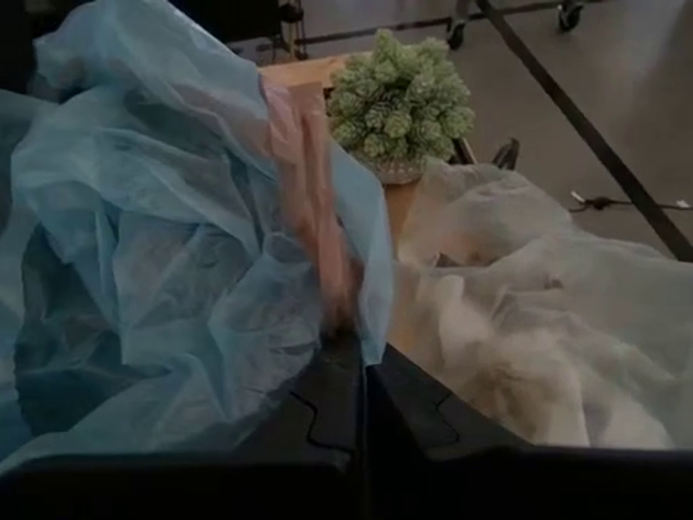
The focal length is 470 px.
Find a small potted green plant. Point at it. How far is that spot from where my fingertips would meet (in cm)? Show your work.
Where the fingertips would meet: pixel (355, 346), depth ≈ 10.9 cm
Small potted green plant: pixel (401, 115), depth ≈ 41.7 cm
Ahead = object depth − fingertip depth = 41.7 − 10.9 = 30.8 cm
Right of the fingertips ≈ 7.1 cm
Down from the fingertips ≈ -15.1 cm
Straight-line distance = √(ahead² + right² + down²) = √(30.8² + 7.1² + (-15.1)²) = 35.0 cm
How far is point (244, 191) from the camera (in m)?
0.12
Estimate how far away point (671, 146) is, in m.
1.78
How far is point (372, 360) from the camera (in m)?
0.09
